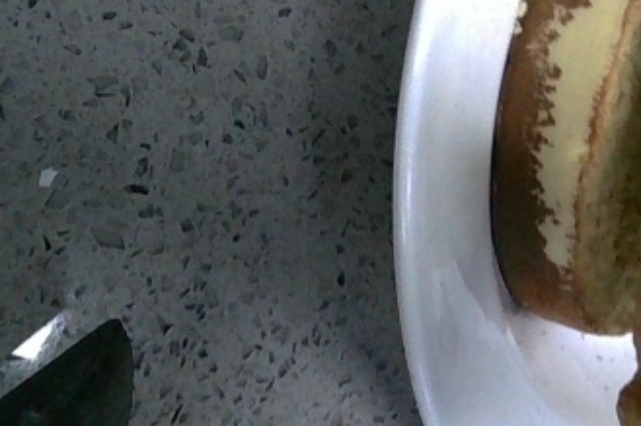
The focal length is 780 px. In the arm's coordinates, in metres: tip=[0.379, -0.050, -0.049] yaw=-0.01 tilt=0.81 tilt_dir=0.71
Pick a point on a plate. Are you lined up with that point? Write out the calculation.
Plate: at (513, 388)
Spot straight below the gripper: (395, 339)
Error right in the image ≈ 0.035 m
Error up in the image ≈ -0.014 m
Image right, in the arm's axes = (cos(yaw), sin(yaw)) = (cos(-0.01), sin(-0.01)) = (1.000, -0.010)
Image up, in the arm's axes = (-sin(yaw), cos(yaw)) = (0.010, 1.000)
Move = error right × image right + error up × image up = 0.035 × (1.000, -0.010) + (-0.014) × (0.010, 1.000) = (0.035, -0.014) m
New position = tip + move = (0.379, -0.050) + (0.035, -0.014) = (0.414, -0.064) m
Length of the move = √(0.035² + (-0.014)²) = 0.038 m
Lined up (within 0.02 m)? 0.038 ≥ 0.02, so no
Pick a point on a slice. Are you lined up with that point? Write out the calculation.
Slice: at (579, 96)
Spot straight below the gripper: (395, 339)
Error right in the image ≈ 0.030 m
Error up in the image ≈ 0.036 m
Image right, in the arm's axes = (cos(yaw), sin(yaw)) = (cos(-0.01), sin(-0.01)) = (1.000, -0.010)
Image up, in the arm's axes = (-sin(yaw), cos(yaw)) = (0.010, 1.000)
Move = error right × image right + error up × image up = 0.030 × (1.000, -0.010) + 0.036 × (0.010, 1.000) = (0.030, 0.036) m
New position = tip + move = (0.379, -0.050) + (0.030, 0.036) = (0.409, -0.014) m
Length of the move = √(0.030² + 0.036²) = 0.047 m
Lined up (within 0.02 m)? 0.047 ≥ 0.02, so no
